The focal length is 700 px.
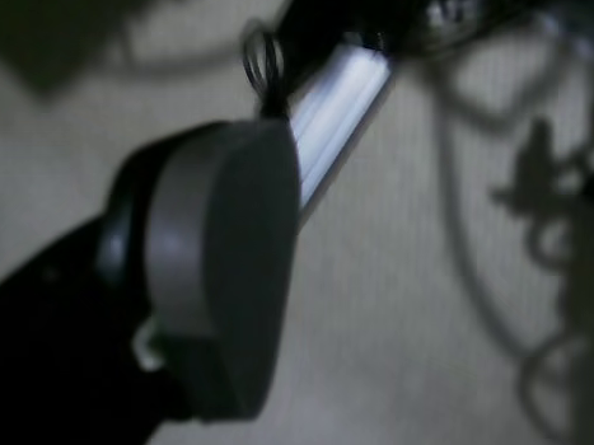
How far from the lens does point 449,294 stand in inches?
13.50

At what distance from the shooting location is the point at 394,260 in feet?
1.139

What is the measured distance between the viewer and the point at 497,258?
1.085 feet

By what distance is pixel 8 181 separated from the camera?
1.348ft

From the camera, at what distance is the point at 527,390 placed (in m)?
0.343

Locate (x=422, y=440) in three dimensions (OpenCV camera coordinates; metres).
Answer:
(0.067, 0.114, 0.371)

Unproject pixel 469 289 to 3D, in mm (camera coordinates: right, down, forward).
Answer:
(85, 33, 339)

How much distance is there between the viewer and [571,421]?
1.114 feet

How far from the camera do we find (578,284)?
0.320 metres

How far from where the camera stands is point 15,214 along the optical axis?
416 mm

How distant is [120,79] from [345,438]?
216 millimetres

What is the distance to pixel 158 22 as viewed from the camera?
355mm

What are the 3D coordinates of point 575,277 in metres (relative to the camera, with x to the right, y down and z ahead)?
(0.133, 0.028, 0.320)
